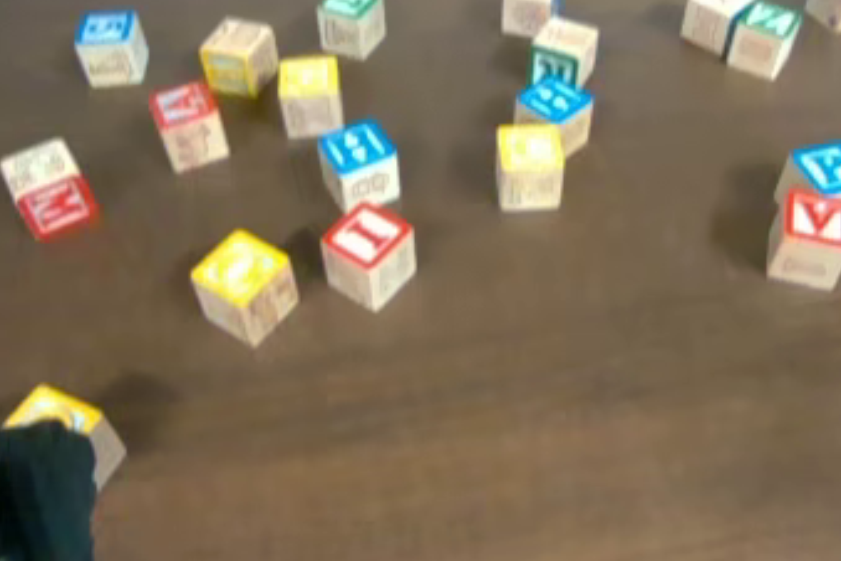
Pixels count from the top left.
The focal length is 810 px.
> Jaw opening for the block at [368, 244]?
4.3 cm
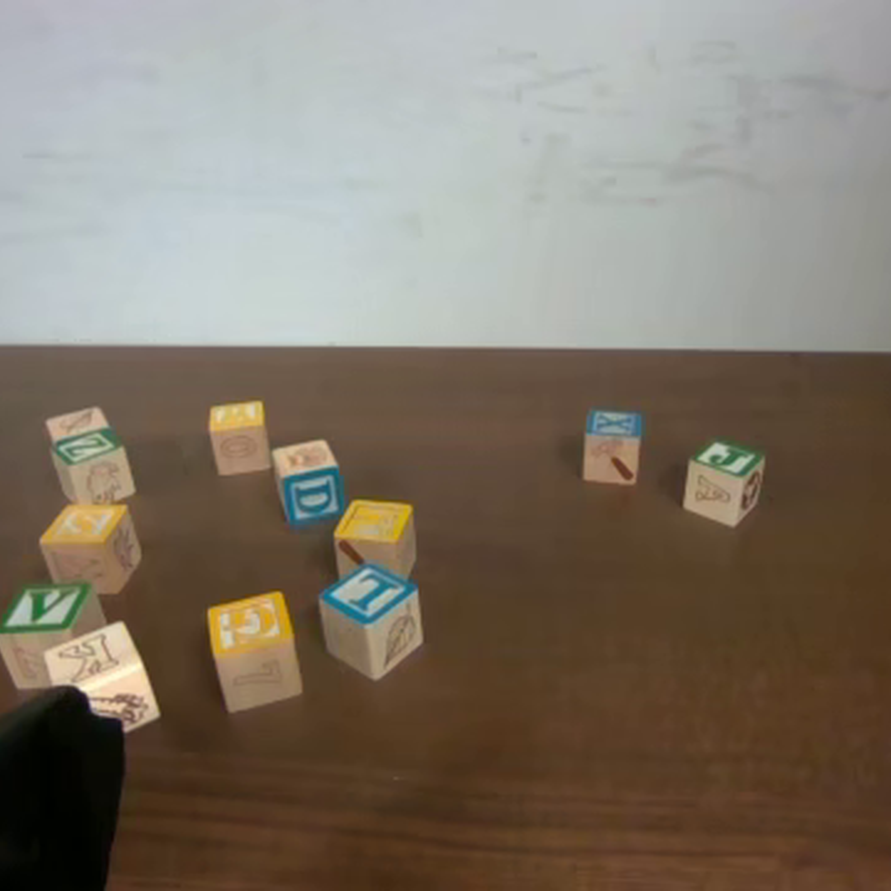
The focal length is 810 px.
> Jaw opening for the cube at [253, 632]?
2.9 cm
